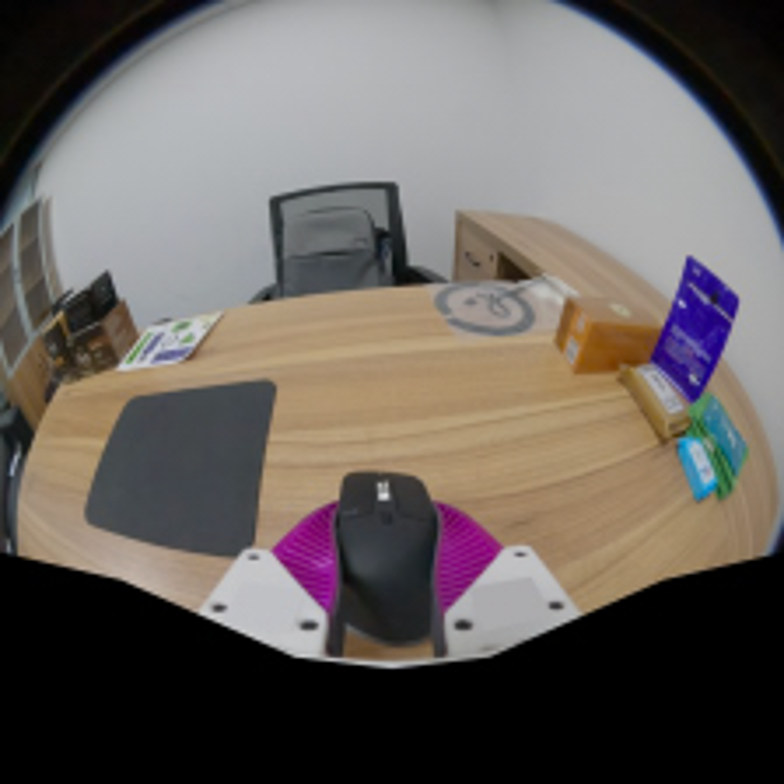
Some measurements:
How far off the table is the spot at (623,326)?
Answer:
~7.2 centimeters
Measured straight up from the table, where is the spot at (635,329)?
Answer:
~6.9 centimeters
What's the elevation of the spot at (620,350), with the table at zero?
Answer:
~3.5 centimeters
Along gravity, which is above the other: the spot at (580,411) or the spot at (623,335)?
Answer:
the spot at (623,335)
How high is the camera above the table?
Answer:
~22.4 centimeters
